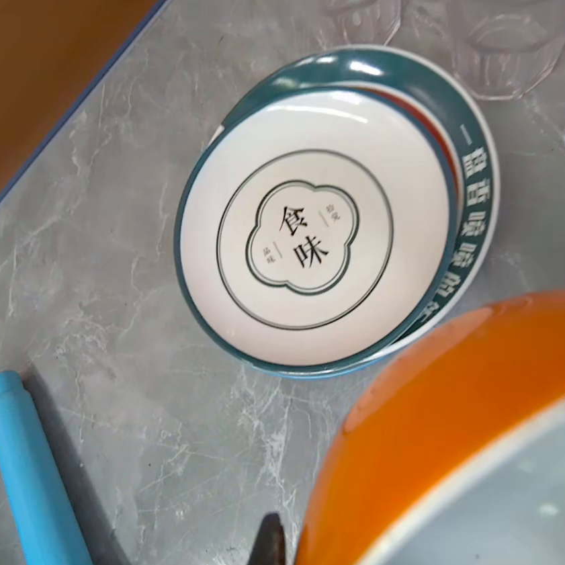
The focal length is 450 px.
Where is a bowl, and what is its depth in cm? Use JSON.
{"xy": [314, 232], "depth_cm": 29.3}
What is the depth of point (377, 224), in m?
0.283
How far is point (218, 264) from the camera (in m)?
0.302
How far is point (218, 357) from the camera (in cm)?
32.5
